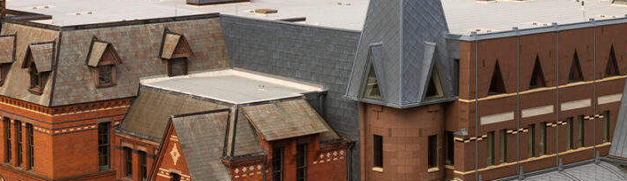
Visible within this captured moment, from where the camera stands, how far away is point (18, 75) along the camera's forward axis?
63360mm

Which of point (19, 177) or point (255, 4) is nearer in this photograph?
point (19, 177)

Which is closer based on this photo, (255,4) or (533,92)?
(533,92)

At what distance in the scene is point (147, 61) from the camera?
64.8 m

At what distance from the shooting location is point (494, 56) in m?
59.3

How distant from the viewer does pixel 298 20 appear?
67496 mm

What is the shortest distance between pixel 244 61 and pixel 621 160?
17.8m

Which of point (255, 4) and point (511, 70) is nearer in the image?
point (511, 70)

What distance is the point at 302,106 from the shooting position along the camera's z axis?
6033 cm

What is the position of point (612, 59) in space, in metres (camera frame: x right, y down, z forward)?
(13.58, -1.39, 64.79)

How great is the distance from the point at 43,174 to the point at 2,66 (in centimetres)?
571

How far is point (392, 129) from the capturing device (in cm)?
5886

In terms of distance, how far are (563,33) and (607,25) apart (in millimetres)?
3029

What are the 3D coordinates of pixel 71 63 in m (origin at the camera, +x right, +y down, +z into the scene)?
(-10.34, -1.16, 62.04)

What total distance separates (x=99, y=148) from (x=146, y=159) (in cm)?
279

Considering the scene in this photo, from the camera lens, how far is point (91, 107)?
2444 inches

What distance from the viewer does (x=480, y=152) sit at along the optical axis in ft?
195

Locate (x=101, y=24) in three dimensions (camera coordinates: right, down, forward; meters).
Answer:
(-9.36, -2.93, 64.09)

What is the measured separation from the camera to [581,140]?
2512 inches

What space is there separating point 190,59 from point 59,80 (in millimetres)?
6994

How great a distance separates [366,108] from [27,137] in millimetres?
14973
